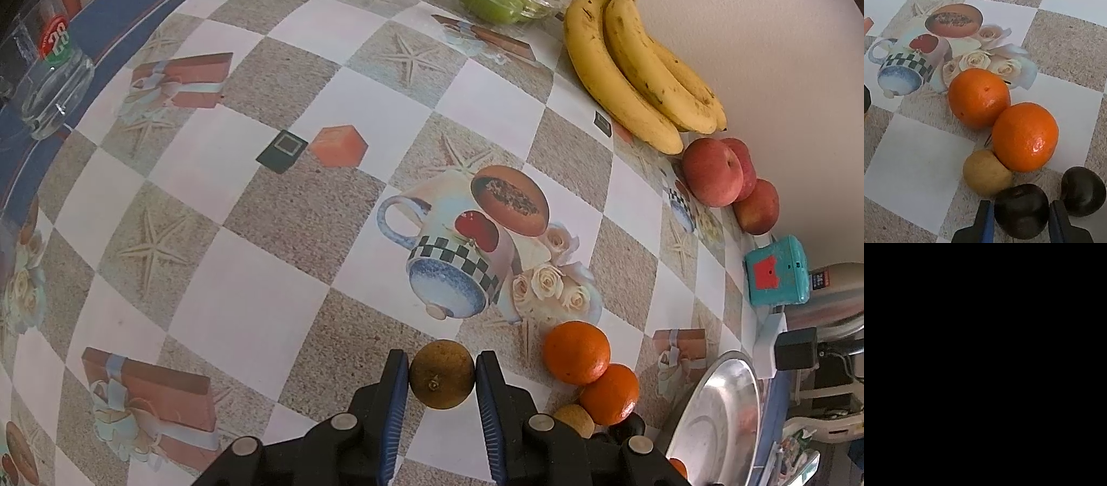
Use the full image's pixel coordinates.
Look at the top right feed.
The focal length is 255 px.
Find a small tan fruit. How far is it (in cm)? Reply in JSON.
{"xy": [987, 173], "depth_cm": 12.7}
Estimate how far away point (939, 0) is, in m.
0.199
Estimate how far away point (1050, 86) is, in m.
0.164
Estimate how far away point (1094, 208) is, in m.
0.124
